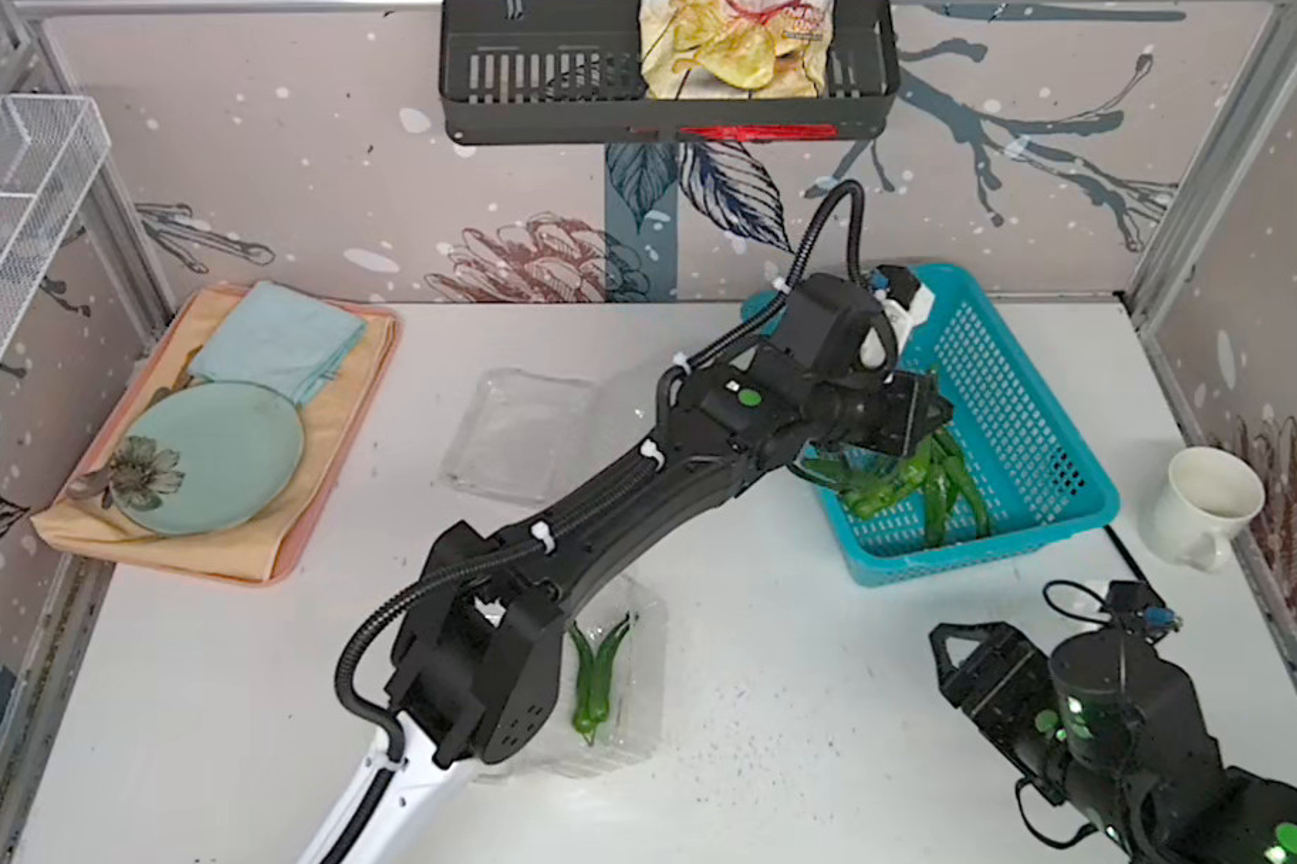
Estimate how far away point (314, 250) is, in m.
1.211
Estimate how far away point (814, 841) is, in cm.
84.7
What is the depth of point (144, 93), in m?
1.052
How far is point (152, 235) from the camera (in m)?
1.185
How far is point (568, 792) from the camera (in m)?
0.872
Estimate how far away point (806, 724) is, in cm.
90.4
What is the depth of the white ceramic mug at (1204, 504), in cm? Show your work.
True size: about 11.1 cm
Edges: (1177, 557), (1230, 452)
Size in the image = sqrt((1230 - 1177)^2 + (557 - 452)^2) = 118 px
Focal length: about 1030 px
Depth = focal length * true size / size in the image = 1030 * 11.1 / 118 = 96.9 cm
